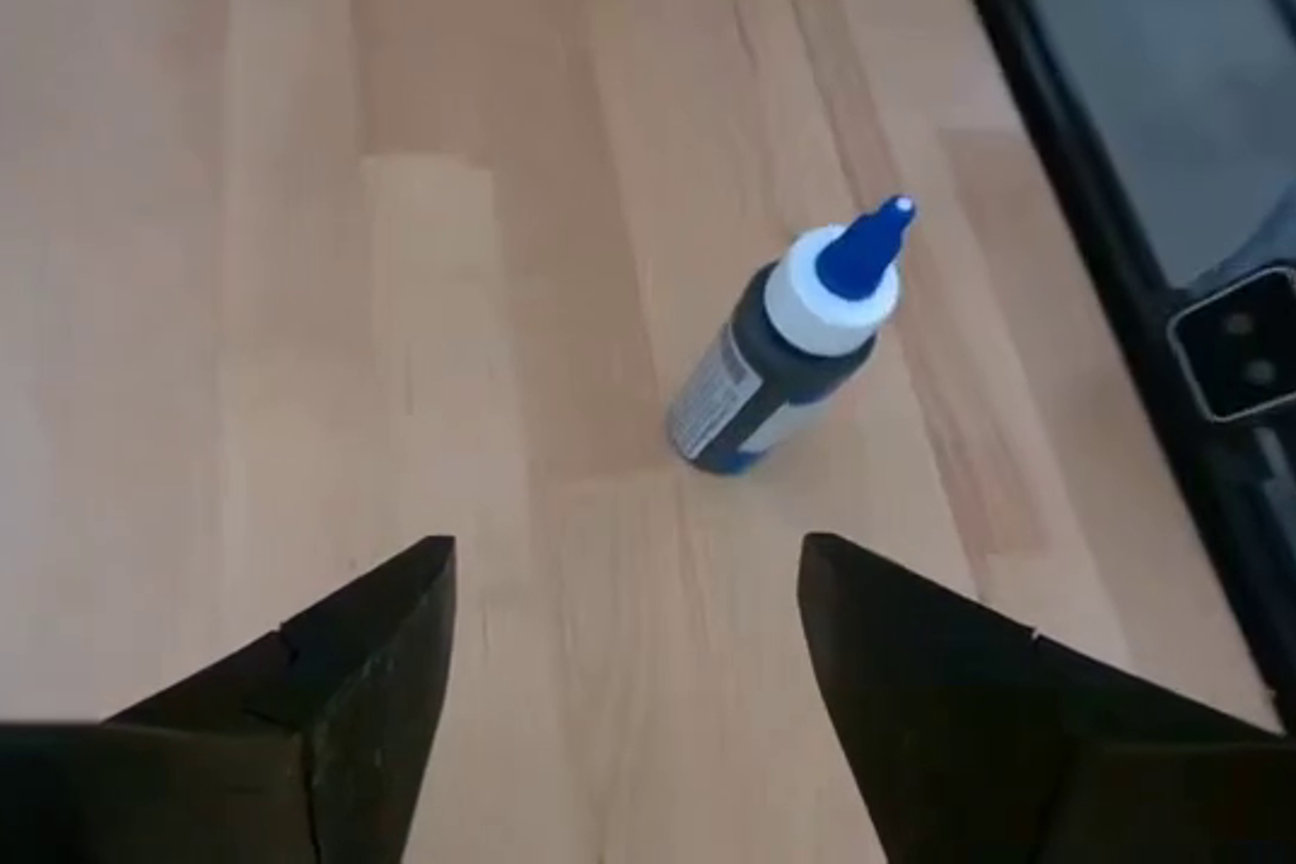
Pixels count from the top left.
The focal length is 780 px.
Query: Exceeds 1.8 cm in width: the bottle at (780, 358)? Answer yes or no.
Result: Yes
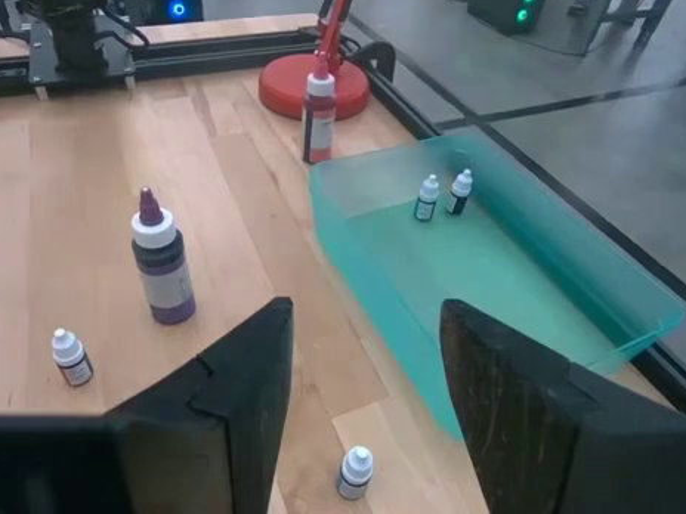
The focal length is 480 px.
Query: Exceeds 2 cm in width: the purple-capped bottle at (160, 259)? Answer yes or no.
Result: Yes
